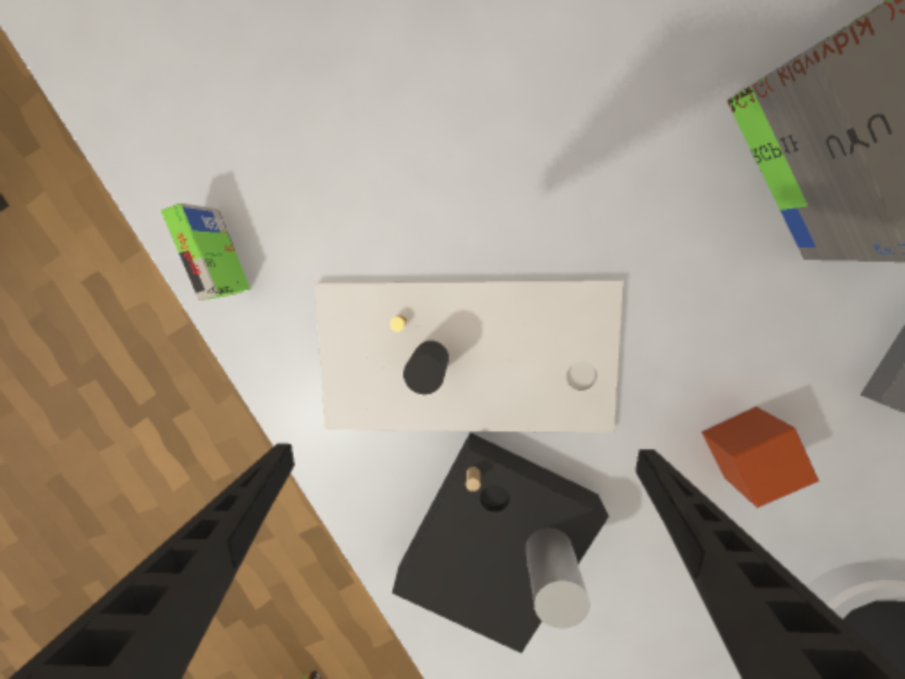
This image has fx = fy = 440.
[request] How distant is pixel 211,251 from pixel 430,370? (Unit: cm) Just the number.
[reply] 14.9
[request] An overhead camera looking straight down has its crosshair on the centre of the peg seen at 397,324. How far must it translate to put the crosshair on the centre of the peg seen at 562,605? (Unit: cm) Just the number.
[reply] 17.6
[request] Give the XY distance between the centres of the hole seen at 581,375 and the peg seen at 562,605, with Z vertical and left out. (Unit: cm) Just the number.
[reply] 11.4
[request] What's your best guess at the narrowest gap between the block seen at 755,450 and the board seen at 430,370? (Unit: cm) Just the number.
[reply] 6.0
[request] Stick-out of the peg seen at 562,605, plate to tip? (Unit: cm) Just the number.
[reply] 4.7
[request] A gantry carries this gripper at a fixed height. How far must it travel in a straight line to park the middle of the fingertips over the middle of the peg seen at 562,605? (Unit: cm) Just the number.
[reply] 14.0
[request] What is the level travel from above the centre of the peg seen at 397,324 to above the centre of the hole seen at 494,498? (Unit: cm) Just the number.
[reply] 12.8
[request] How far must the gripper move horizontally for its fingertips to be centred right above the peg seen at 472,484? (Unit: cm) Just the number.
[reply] 7.8
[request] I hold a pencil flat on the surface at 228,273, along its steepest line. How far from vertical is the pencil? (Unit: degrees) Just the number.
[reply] 0
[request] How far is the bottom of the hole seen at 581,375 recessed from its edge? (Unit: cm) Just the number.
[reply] 0.6
